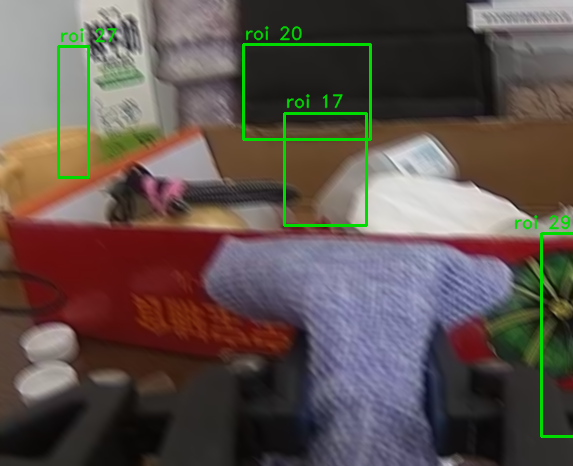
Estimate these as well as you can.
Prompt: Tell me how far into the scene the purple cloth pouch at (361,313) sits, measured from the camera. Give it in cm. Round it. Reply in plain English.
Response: Measured from the camera, the purple cloth pouch at (361,313) is 12 cm away.

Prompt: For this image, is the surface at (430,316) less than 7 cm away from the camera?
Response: no

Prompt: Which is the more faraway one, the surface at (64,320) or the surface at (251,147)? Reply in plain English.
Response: Of the surface at (64,320) and the surface at (251,147), the more distant from the viewpoint is the surface at (251,147).

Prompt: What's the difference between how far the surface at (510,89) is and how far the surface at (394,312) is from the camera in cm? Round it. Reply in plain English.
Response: The depth offset of the surface at (510,89) relative to the surface at (394,312) is 43 cm.

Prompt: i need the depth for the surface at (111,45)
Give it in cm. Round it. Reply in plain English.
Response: The depth at the surface at (111,45) is 66 cm.

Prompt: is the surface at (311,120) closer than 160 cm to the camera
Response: yes

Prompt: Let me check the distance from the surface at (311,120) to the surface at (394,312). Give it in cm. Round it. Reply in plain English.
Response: From the surface at (311,120) to the surface at (394,312) it is 54 cm.

